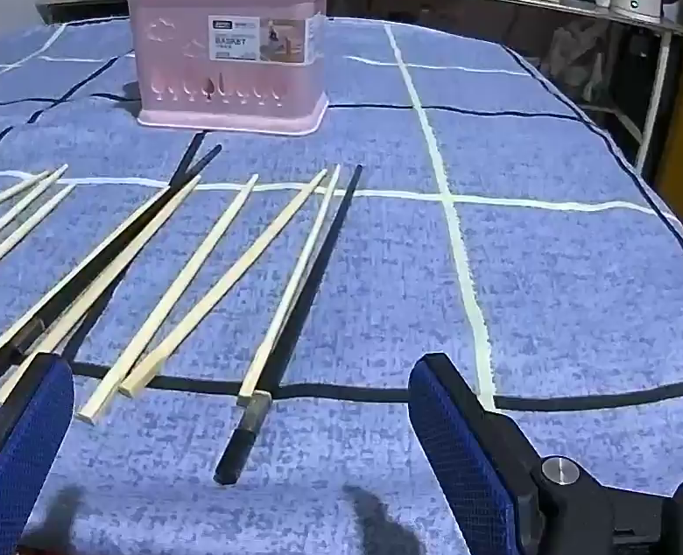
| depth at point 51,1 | 120 cm |
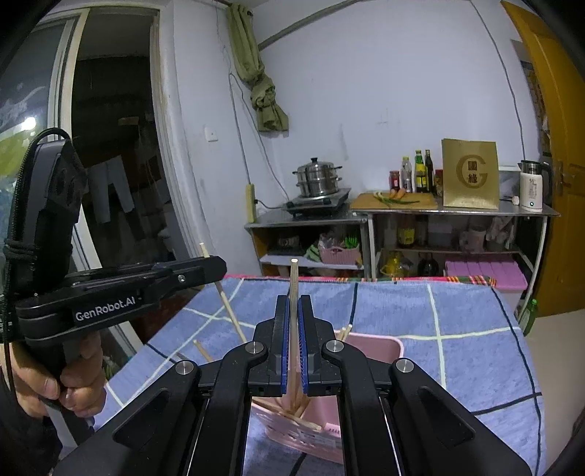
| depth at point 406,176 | 122 cm |
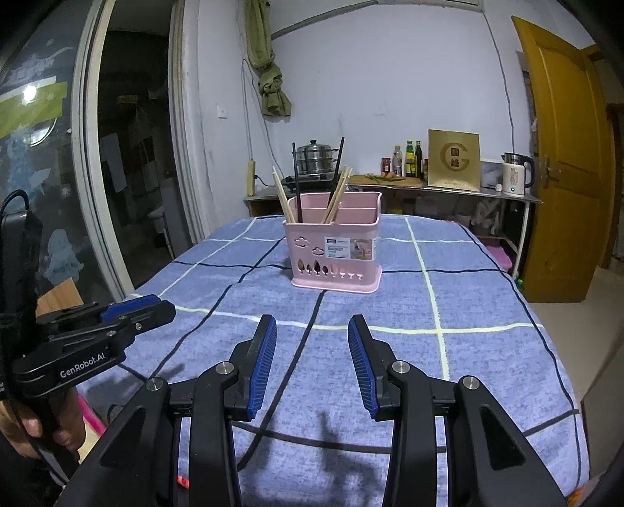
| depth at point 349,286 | 37 cm |
